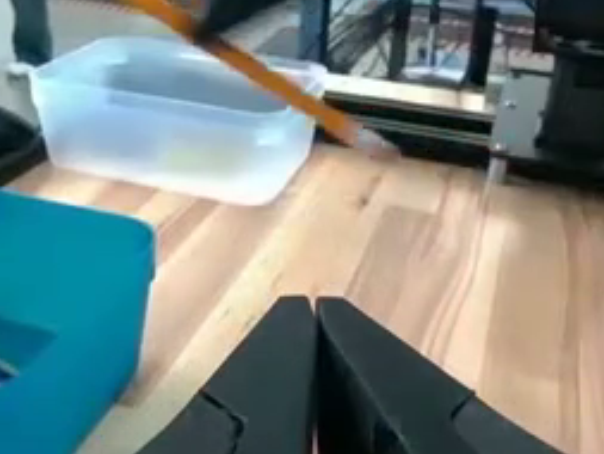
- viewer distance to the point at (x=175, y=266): 43.8 centimetres
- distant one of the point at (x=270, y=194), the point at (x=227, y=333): the point at (x=270, y=194)
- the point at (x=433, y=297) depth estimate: 42.5 centimetres
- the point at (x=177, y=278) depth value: 42.5 centimetres
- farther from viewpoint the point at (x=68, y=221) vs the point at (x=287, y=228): the point at (x=287, y=228)
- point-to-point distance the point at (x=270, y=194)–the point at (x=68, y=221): 19.1 centimetres
